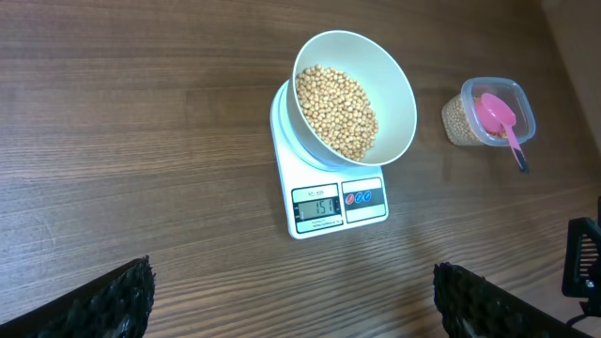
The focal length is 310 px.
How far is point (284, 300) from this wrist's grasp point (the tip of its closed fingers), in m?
0.29

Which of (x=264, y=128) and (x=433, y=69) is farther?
(x=433, y=69)

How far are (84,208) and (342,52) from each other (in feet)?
1.11

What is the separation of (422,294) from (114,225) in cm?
40.7

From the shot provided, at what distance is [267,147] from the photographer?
398 mm

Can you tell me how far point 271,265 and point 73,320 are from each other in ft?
1.02

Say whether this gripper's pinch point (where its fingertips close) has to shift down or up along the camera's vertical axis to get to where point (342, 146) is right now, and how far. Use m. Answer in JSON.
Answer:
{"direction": "up", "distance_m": 0.062}

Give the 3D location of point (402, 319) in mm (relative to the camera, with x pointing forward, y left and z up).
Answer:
(416, -138, -206)

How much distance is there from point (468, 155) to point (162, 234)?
51.5 centimetres

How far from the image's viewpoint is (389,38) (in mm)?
544

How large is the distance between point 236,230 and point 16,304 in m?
0.20

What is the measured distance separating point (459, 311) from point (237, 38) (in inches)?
16.64

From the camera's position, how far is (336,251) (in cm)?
40.1

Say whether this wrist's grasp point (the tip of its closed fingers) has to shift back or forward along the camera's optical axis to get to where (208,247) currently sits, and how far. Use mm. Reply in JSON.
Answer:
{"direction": "forward", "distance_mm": 244}

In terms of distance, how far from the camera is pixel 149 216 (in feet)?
1.06

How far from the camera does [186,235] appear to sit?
33.4 centimetres

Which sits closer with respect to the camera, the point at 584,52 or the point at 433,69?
the point at 433,69

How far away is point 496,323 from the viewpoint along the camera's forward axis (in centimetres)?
7.1

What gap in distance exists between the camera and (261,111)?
0.41 m

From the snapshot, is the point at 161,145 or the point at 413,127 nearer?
the point at 161,145

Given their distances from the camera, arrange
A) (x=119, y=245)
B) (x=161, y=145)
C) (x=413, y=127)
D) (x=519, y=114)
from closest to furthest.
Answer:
1. (x=119, y=245)
2. (x=161, y=145)
3. (x=413, y=127)
4. (x=519, y=114)

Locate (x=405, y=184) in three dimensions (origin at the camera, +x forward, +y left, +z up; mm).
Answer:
(476, -162, -23)

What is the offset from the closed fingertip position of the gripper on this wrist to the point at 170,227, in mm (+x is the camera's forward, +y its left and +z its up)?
(234, 141, -29)

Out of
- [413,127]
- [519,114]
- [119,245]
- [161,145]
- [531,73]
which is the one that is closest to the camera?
[119,245]

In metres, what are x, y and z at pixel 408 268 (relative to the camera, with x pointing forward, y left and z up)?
(0.441, -0.156, -0.143)

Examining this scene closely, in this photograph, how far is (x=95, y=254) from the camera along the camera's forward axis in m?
0.30

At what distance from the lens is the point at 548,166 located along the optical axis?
0.65 meters
